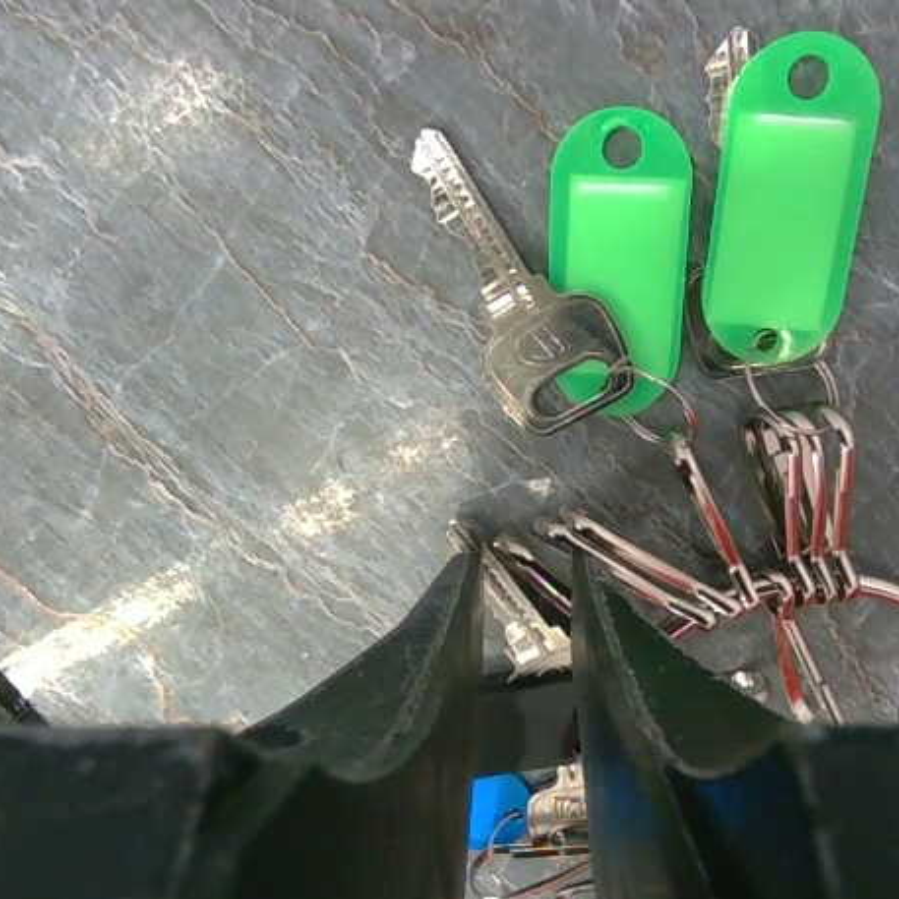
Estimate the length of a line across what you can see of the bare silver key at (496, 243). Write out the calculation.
Actual size ≈ 5.1 cm
Edge pixels: (442, 134), (584, 417)
Size in the image = √((584 − 442)² + (417 − 134)²) = 317 px
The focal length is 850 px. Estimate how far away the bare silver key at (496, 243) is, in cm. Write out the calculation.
Depth = focal length × actual size / size in the image = 850 × 5.1 / 317 = 13.7 cm
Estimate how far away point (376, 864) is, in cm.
5.3
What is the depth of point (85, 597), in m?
0.17
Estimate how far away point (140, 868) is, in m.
0.03
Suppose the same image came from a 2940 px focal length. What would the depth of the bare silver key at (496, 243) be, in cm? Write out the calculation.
Depth = focal length × actual size / size in the image = 2940 × 5.1 / 317 = 47.3 cm
